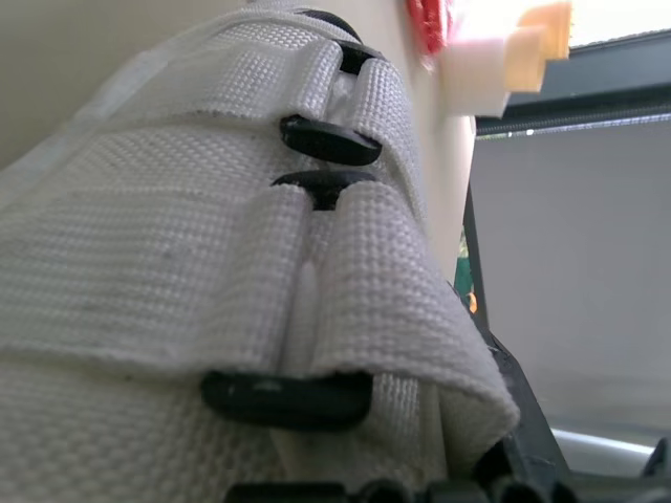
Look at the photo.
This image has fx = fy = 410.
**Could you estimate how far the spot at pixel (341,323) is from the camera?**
60 millimetres.

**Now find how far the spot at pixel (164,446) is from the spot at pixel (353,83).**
68 millimetres.

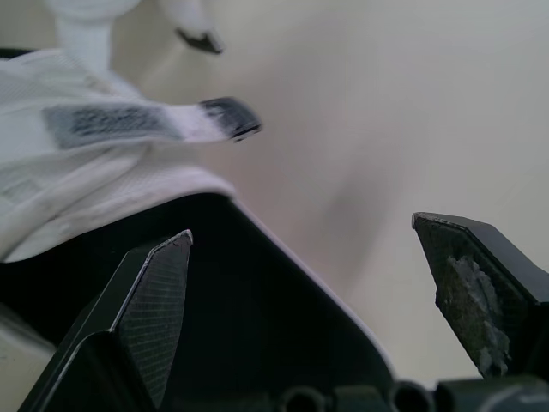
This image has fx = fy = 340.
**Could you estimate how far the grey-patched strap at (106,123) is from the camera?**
115 millimetres.

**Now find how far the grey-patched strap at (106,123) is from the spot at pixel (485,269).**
120 millimetres.

